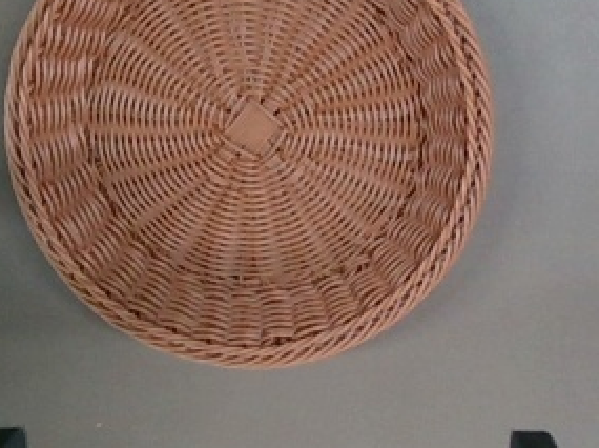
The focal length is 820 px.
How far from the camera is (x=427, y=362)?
57.6 cm

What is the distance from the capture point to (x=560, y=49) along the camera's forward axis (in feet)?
1.712

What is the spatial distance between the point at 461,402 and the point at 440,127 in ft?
0.666

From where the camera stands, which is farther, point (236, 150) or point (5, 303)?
point (5, 303)

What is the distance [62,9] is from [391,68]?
0.206m

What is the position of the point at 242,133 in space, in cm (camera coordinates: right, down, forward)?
(-3.7, -5.9, 53.3)

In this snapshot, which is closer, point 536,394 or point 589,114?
point 589,114

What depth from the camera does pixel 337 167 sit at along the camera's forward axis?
1.755 ft

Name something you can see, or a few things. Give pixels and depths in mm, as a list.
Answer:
- empty basket [249,120]: 531 mm

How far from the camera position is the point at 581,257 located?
1.816 ft

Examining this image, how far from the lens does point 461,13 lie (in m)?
0.463

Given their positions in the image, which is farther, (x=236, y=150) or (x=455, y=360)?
(x=455, y=360)

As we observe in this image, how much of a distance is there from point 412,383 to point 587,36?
0.266 meters

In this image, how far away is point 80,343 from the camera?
0.585 meters

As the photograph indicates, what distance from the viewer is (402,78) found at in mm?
519

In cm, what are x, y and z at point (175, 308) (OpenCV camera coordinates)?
(-8.0, 5.4, 53.9)

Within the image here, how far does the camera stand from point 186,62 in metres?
0.525

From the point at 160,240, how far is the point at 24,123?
0.381ft
